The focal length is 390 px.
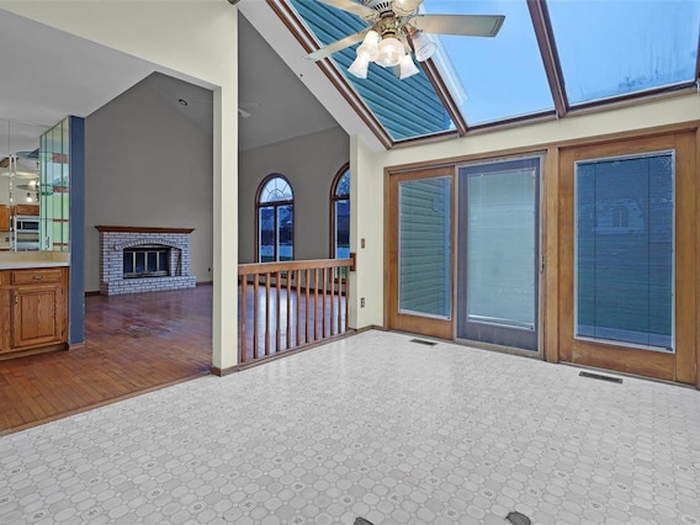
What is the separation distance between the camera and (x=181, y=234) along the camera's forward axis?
928 cm

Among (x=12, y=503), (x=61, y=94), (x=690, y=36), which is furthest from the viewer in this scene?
(x=61, y=94)

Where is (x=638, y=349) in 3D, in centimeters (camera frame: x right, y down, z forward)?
(242, 73, 339)

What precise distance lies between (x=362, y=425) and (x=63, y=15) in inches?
122

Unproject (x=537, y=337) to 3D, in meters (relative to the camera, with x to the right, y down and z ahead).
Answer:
(1.82, 0.72, 3.89)

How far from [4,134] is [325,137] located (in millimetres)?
5598

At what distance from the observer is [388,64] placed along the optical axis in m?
2.29

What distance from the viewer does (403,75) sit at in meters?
2.70

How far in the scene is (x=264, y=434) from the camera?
228cm

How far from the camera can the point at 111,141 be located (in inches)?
320

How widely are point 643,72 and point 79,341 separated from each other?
18.7ft

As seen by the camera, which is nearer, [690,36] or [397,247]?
[690,36]

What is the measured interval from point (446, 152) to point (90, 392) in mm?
3996

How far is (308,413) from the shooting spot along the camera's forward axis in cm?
257

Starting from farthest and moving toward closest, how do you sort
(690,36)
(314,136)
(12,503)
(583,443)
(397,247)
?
(314,136) > (397,247) > (690,36) > (583,443) > (12,503)

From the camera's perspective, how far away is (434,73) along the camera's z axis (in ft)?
11.8

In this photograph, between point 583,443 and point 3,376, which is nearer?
point 583,443

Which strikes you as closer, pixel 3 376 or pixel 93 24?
pixel 93 24

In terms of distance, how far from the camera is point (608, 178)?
11.5 feet

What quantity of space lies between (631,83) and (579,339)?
7.19ft

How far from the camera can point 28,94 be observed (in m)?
3.33

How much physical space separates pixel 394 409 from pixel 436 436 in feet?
1.33

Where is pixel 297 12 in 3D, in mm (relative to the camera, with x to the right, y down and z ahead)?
(-454, -2150, 3378)
